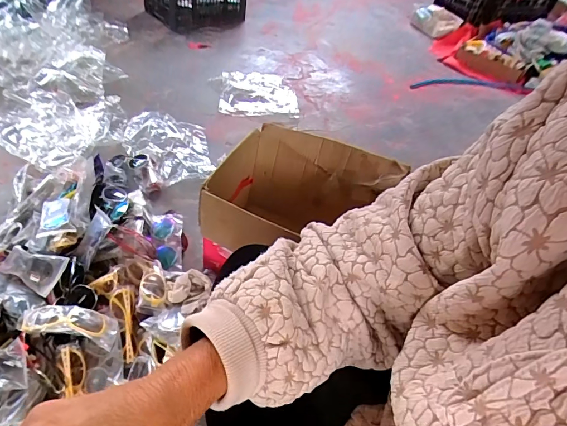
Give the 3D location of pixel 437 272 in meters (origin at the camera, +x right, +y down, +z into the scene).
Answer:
(0.104, 0.041, 0.265)

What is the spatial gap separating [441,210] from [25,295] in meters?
0.755

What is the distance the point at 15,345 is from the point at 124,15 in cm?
160.7

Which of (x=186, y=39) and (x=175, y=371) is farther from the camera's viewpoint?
(x=186, y=39)

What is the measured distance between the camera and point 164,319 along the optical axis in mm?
713

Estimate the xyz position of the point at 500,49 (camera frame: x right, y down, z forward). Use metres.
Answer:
(1.309, -0.991, 2.442)

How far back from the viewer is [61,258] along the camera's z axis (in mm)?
691

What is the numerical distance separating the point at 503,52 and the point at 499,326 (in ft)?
8.698

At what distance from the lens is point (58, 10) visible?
50.82 inches

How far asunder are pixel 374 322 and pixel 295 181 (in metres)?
0.690

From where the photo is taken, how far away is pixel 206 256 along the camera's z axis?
2.756ft

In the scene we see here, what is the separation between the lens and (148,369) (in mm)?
658

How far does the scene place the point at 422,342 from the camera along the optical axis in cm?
25.1

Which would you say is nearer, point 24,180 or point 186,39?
point 24,180

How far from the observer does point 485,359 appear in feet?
0.629

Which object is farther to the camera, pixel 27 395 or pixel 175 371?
pixel 27 395

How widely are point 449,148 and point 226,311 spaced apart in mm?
1567

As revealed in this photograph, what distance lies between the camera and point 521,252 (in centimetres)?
17.9

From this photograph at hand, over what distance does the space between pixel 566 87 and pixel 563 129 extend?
31 millimetres

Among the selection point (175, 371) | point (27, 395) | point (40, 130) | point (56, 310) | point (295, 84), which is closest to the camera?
point (175, 371)

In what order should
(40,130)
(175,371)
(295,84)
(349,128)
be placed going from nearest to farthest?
(175,371) < (40,130) < (349,128) < (295,84)

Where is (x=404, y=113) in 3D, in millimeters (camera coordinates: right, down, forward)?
(513, -427, 1674)

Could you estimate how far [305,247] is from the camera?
1.017 ft
